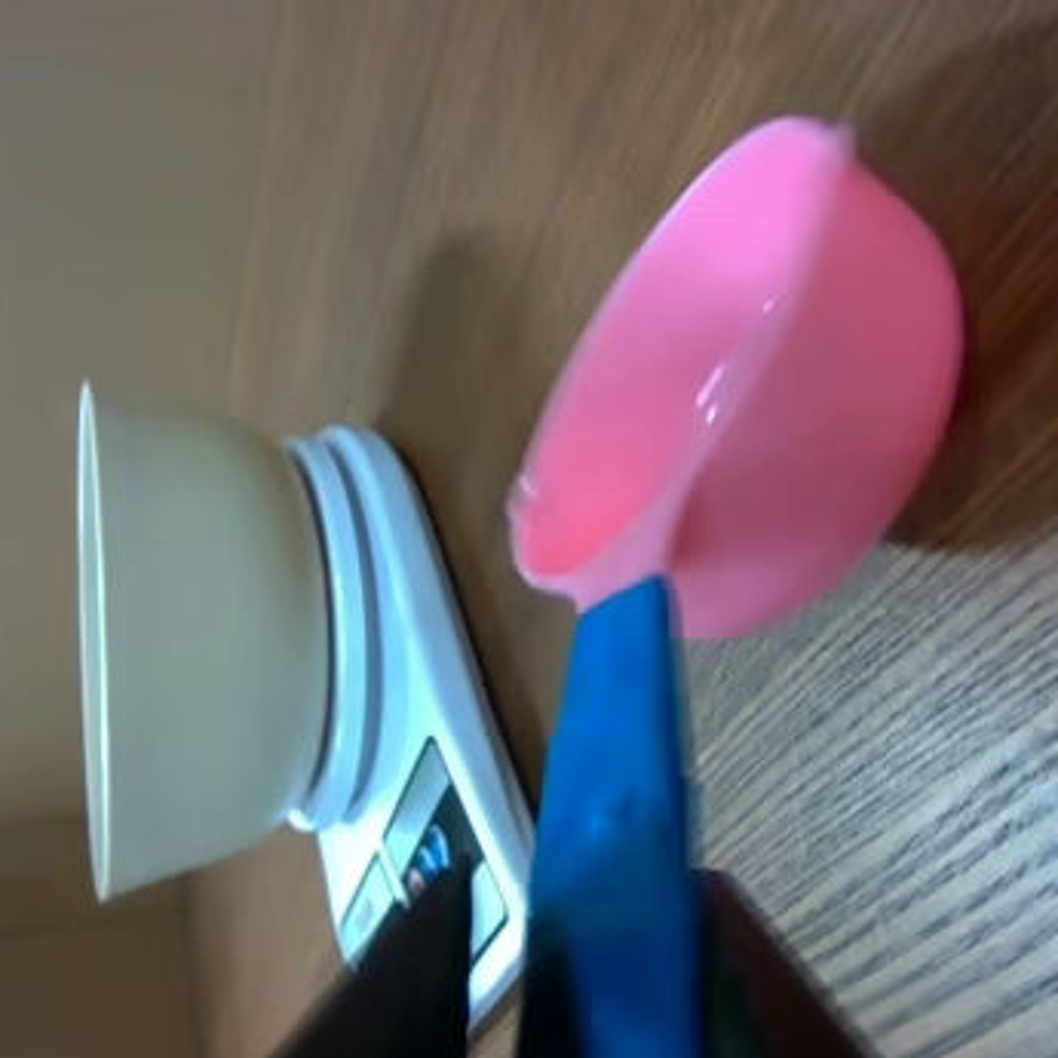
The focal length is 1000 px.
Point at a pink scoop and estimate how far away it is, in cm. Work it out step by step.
Position in the image: (752, 397)
Endpoints: (649, 574), (881, 188)
Size in the image = sqrt((881 - 649)^2 + (574 - 188)^2) = 450 px
Actual size: about 5.3 cm
Depth = focal length * actual size / size in the image = 1000 * 5.3 / 450 = 11.8 cm
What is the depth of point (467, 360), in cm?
30.3
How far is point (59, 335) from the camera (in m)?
0.609
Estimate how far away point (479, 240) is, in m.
0.293
